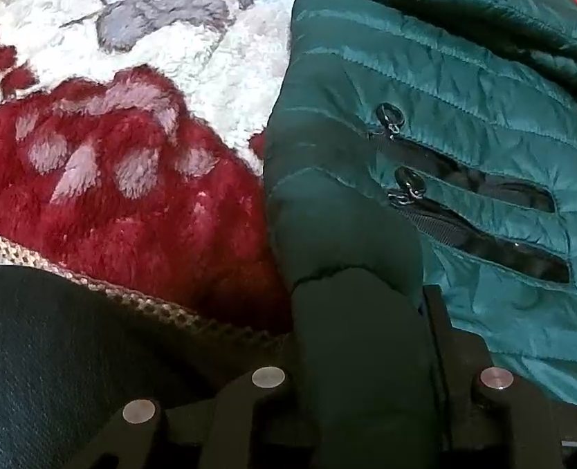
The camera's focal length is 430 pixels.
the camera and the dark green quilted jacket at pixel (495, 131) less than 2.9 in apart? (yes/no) no
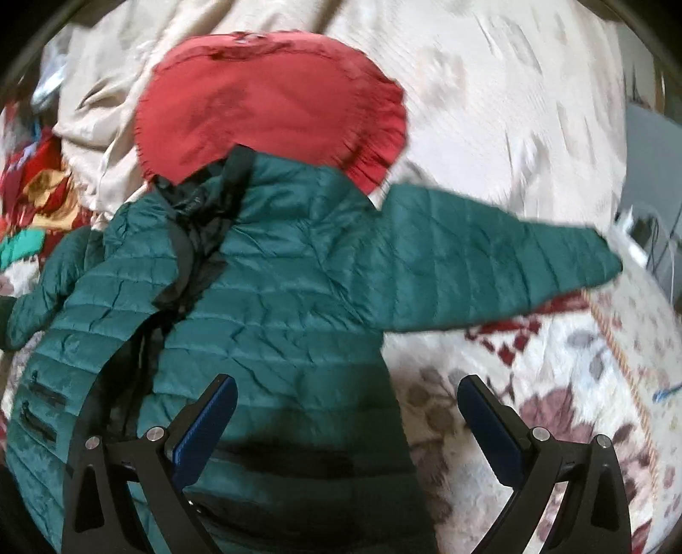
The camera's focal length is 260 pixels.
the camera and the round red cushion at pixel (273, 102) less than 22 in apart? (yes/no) yes
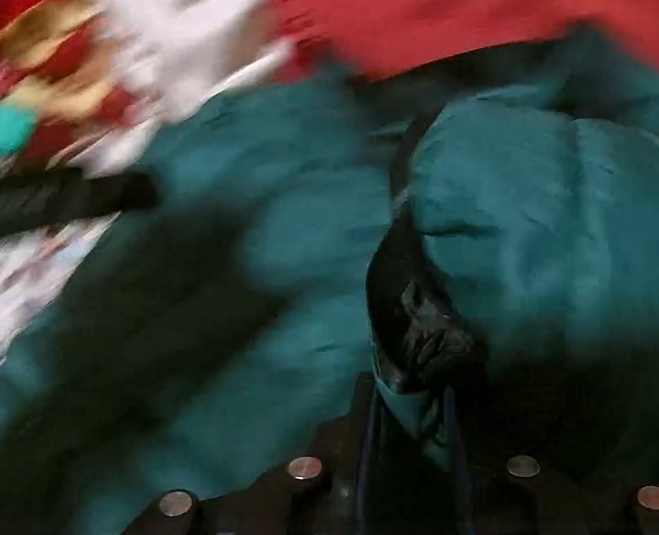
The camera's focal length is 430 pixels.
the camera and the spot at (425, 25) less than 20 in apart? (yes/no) yes
